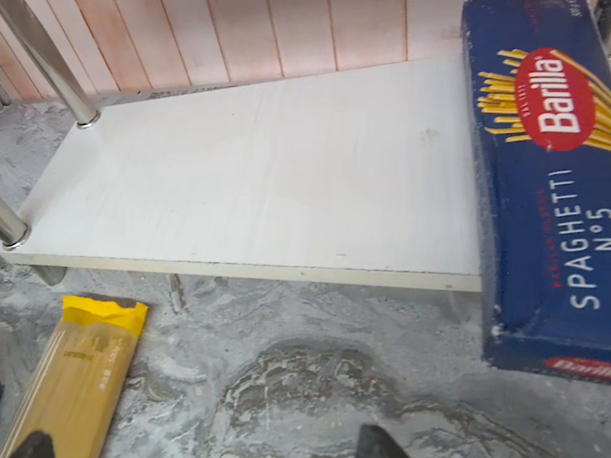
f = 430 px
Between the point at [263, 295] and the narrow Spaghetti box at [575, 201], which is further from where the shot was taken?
The point at [263, 295]

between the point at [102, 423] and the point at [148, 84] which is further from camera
The point at [148, 84]

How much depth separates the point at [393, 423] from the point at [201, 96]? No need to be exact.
5 in

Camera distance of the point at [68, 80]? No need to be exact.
16 in

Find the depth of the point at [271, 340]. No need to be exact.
13 in

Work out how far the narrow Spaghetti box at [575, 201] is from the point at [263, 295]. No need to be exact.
8 in

